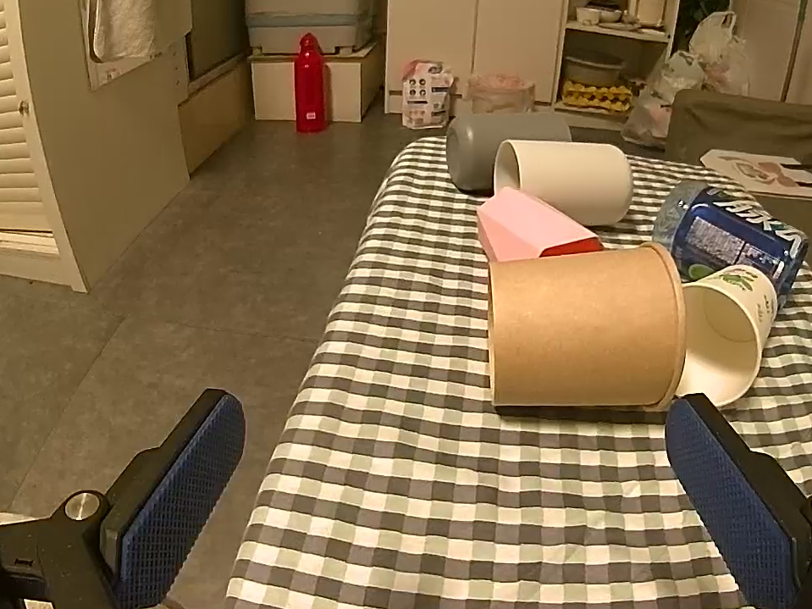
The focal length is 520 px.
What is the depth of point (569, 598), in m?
0.171
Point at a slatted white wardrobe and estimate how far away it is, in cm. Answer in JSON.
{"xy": [37, 186], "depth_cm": 90.6}
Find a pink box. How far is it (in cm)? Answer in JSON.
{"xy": [516, 224], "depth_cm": 31.8}
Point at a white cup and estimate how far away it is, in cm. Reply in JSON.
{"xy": [728, 309], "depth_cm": 24.1}
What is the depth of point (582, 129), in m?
2.063
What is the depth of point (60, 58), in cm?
83.9
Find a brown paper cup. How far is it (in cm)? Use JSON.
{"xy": [578, 328], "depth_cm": 22.0}
